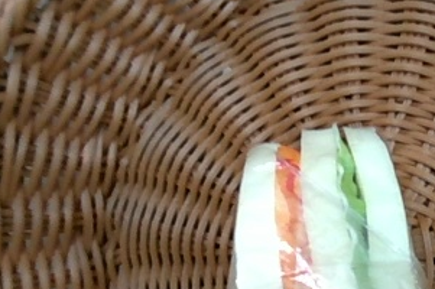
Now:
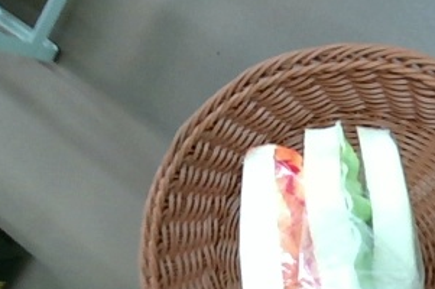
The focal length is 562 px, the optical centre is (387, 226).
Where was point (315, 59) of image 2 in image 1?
out of view
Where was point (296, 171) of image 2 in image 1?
moved
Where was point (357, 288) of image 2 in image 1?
moved
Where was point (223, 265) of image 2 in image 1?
[115, 233]
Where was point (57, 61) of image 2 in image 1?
out of view
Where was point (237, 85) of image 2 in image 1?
out of view
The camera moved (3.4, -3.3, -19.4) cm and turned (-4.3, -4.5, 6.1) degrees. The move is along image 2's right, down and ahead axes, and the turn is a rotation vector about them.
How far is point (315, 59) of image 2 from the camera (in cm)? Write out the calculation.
Match in image 1: out of view, so can't triangulate
Depth by eye: about 35.7 cm
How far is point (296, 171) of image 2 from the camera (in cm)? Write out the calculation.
Match in image 1: it moved, so can't triangulate
Depth by eye: about 17.1 cm
